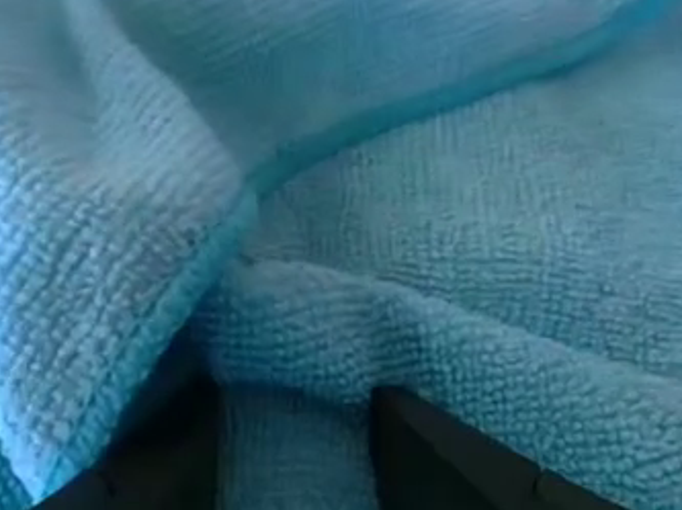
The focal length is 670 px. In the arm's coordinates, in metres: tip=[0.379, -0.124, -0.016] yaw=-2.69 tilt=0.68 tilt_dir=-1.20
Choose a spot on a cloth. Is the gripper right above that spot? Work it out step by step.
Cloth: pixel (289, 420)
Where the gripper would land: (303, 418)
Error right in the picture ≈ -0.003 m
Error up in the picture ≈ -0.002 m
Picture right, in the arm's axes = (cos(yaw), sin(yaw)) = (cos(-2.69), sin(-2.69)) = (-0.900, -0.436)
Picture up, in the arm's axes = (-sin(yaw), cos(yaw)) = (0.436, -0.900)
Move = error right × picture right + error up × picture up = -0.003 × (-0.900, -0.436) + (-0.002) × (0.436, -0.900) = (0.002, 0.003) m
New position = tip + move = (0.379, -0.124) + (0.002, 0.003) = (0.381, -0.121) m
Distance to move = √(0.002² + 0.003²) = 0.004 m
Lined up (within 0.02 m)? 0.004 < 0.02, so yes
